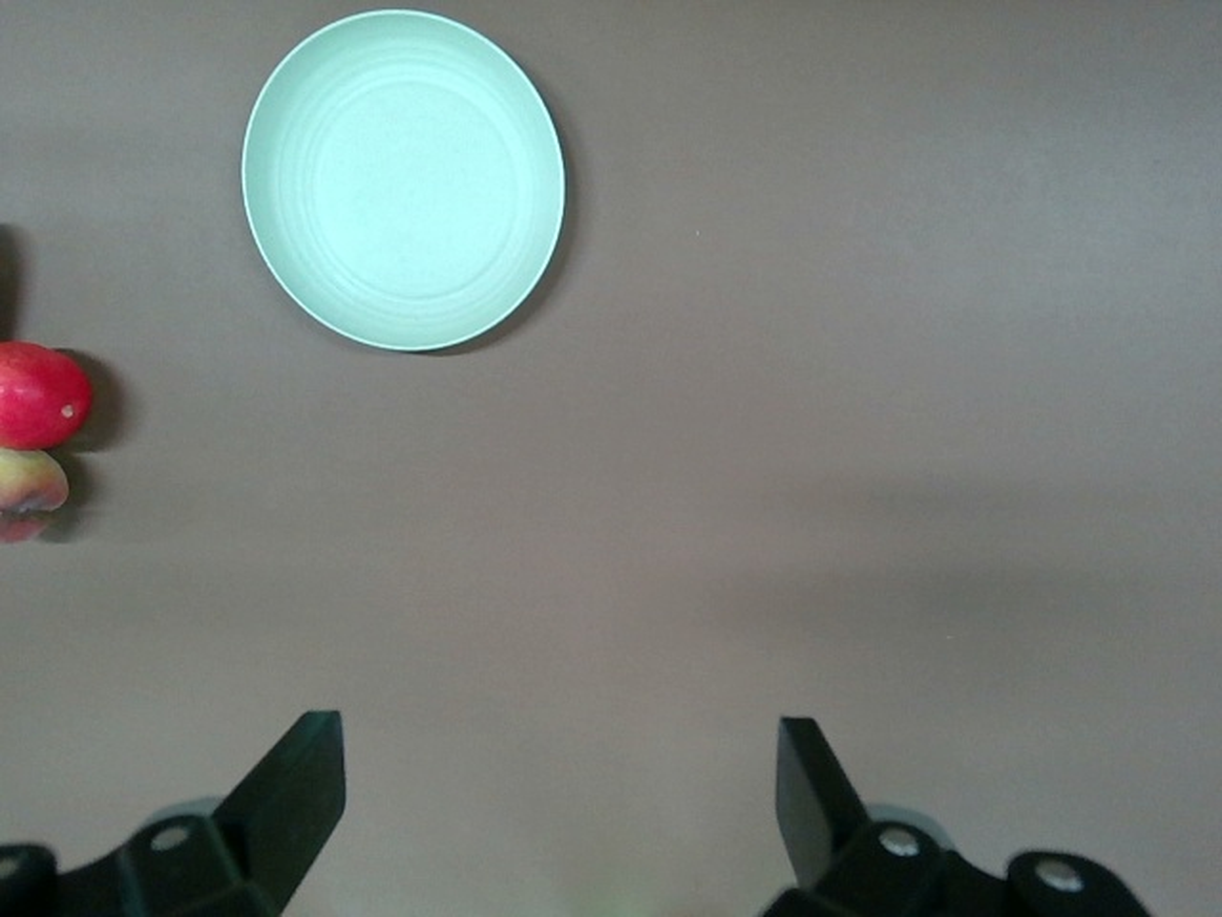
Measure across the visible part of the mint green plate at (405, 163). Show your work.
Actual size ≈ 22.6 cm
Edge pixels: (243, 180), (564, 180)
Size in the image = 564 − 243 = 321 px
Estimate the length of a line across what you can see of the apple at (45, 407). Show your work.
Actual size ≈ 7.1 cm
Edge pixels: (45, 348), (45, 446)
Size in the image = 446 − 348 = 98 px
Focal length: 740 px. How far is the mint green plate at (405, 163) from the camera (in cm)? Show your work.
Distance = focal length × actual size ÷ size in the image = 740 × 22.6 ÷ 321 = 52.1 cm
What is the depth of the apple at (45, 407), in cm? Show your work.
Distance = focal length × actual size ÷ size in the image = 740 × 7.1 ÷ 98 = 53.6 cm
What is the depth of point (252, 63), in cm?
52.4
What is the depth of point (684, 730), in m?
0.611
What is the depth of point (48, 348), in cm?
56.5
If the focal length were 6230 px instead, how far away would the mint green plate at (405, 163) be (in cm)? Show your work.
Distance = focal length × actual size ÷ size in the image = 6230 × 22.6 ÷ 321 = 438.6 cm
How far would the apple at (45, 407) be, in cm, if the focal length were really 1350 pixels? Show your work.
Distance = focal length × actual size ÷ size in the image = 1350 × 7.1 ÷ 98 = 97.8 cm
